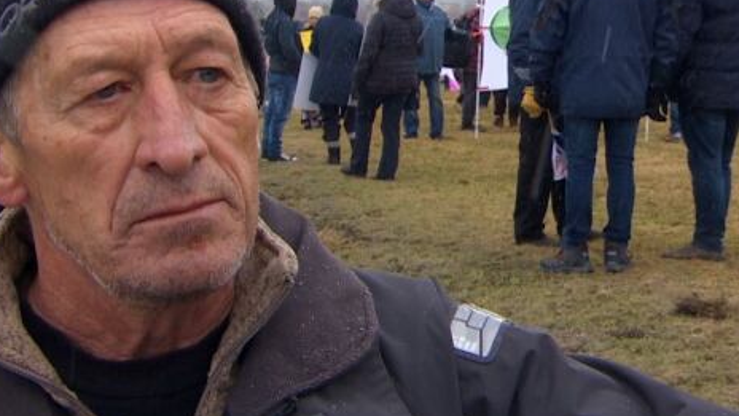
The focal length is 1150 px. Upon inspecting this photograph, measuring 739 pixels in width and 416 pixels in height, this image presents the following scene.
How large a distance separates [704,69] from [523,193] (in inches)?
57.4

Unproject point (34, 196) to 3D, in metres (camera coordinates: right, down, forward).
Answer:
(-0.57, -0.02, 1.91)

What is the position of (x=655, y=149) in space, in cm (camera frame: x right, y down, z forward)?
(335, -69, 1373)

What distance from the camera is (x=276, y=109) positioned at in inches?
523

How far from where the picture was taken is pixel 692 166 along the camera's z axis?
723 centimetres

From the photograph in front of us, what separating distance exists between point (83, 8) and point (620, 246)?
5.58 metres

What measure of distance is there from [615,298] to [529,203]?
5.44ft

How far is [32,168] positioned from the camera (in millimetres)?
1877

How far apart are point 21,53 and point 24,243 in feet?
1.41

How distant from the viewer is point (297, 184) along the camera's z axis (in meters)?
11.1

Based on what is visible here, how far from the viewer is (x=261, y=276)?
1925mm

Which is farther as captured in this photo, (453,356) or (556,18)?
(556,18)

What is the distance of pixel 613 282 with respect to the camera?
6637mm

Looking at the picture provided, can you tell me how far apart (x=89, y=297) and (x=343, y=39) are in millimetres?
10437

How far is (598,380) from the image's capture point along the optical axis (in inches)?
74.7

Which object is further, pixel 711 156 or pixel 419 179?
pixel 419 179

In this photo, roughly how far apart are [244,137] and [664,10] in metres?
5.21

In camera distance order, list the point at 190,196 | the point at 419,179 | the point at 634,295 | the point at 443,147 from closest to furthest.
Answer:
the point at 190,196 → the point at 634,295 → the point at 419,179 → the point at 443,147

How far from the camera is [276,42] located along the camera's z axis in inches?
531

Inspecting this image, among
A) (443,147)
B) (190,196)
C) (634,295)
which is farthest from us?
(443,147)

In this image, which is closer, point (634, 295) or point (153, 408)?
point (153, 408)

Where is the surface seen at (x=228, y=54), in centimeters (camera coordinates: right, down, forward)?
(-24, -26, 192)

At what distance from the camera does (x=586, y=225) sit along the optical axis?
694 cm
